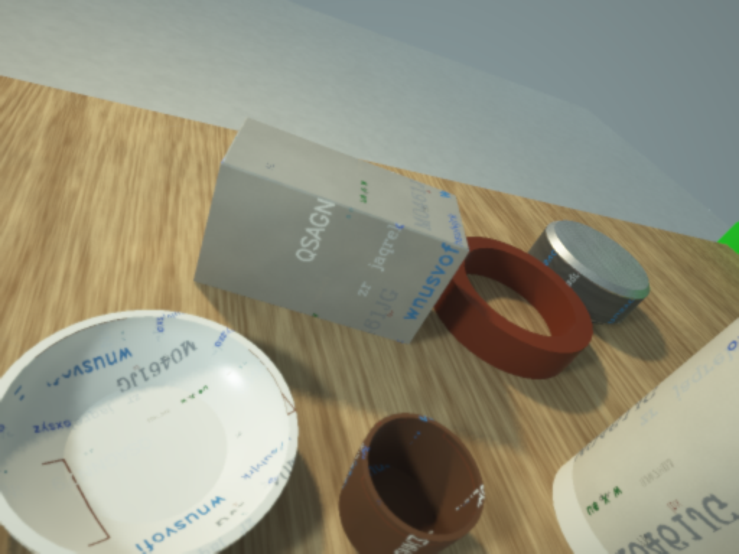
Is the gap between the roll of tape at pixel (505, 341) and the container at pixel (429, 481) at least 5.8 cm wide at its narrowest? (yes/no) yes
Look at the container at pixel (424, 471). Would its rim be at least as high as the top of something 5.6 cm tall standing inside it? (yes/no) no
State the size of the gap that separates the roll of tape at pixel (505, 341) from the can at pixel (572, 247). 0.9 cm
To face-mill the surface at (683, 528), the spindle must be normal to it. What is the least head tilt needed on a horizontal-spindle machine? 0 deg
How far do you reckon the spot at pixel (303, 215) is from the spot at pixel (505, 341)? 12.9 cm
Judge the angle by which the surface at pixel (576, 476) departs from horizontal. 89 deg
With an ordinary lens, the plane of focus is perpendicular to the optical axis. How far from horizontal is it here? 54 deg
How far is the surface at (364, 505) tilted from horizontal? 86 deg
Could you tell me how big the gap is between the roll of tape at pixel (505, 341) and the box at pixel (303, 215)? 1.7 cm
